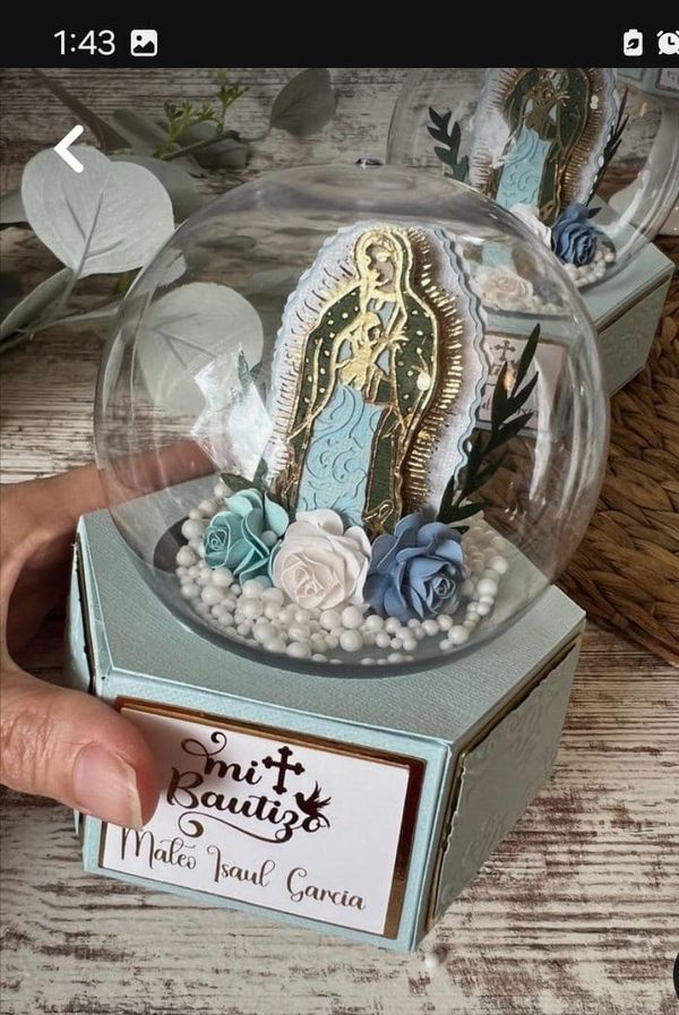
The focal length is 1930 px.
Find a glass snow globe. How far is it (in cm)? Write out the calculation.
Position in the image: (349, 420)
Endpoints: (349, 166), (349, 673)
Size in pixels = 673 - 166 = 507 px
Physical size ≈ 11.4 cm
Distance = focal length × physical size / size in pixels = 1930 × 11.4 / 507 = 43.4 cm
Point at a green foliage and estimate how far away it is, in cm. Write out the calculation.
Position in the image: (492, 438)
Endpoints: (449, 524), (538, 325)
Size in pixels = √((538 - 449)² + (524 - 325)²) = 218 px
Physical size ≈ 4.9 cm
Distance = focal length × physical size / size in pixels = 1930 × 4.9 / 218 = 43.4 cm
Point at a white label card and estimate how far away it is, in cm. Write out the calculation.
Position in the image: (274, 820)
Endpoints: (106, 825), (407, 852)
Size in pixels = √((407 - 106)² + (852 - 825)²) = 302 px
Physical size ≈ 6.6 cm
Distance = focal length × physical size / size in pixels = 1930 × 6.6 / 302 = 42.2 cm
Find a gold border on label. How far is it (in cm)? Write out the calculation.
Position in the image: (314, 745)
Endpoints: (114, 704), (411, 849)
Size in pixels = √((411 - 114)² + (849 - 704)²) = 331 px
Physical size ≈ 7.1 cm
Distance = focal length × physical size / size in pixels = 1930 × 7.1 / 331 = 41.4 cm
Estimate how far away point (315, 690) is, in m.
0.417
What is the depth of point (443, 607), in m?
0.431
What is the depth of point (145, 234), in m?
0.567
